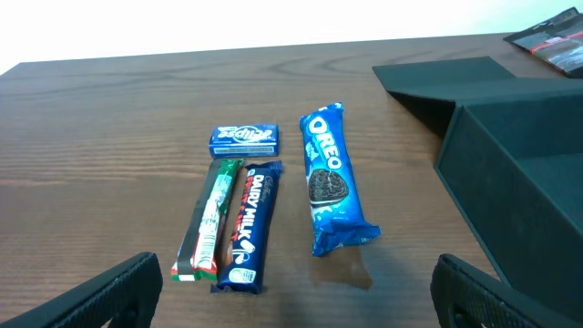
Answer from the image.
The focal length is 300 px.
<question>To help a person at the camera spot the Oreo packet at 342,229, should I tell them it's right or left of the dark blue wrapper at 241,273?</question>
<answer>right</answer>
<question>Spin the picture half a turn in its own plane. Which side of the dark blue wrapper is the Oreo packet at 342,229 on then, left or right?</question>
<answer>left</answer>
